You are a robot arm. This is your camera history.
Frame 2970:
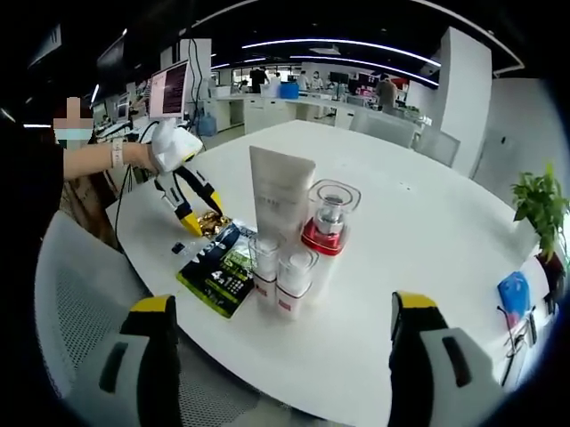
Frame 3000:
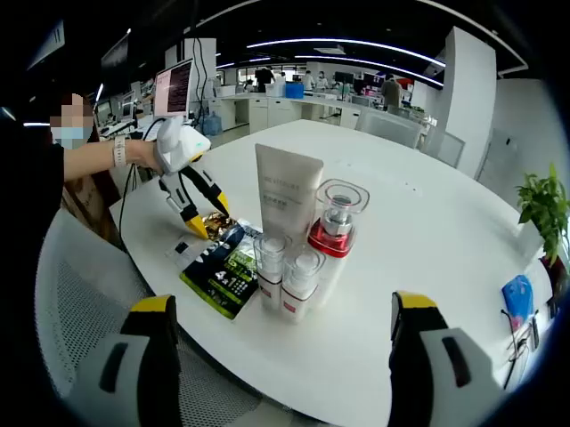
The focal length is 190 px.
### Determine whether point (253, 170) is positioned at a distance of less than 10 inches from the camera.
No.

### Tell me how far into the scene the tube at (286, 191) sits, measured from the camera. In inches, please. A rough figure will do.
6 inches.

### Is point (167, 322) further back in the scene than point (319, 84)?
No.

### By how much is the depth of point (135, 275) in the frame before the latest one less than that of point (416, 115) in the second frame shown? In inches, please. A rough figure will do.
90 inches.

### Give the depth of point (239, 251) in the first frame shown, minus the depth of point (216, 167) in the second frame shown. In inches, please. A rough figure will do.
-9 inches.

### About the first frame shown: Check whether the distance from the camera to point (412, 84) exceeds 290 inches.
No.

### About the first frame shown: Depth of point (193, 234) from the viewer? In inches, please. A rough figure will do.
13 inches.

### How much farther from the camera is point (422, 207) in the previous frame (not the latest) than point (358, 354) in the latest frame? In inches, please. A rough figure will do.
10 inches.

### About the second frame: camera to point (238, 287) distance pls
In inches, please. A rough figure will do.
9 inches.

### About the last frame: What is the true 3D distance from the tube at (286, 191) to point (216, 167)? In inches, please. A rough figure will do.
18 inches.

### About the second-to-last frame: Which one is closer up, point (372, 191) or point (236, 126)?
Point (372, 191).

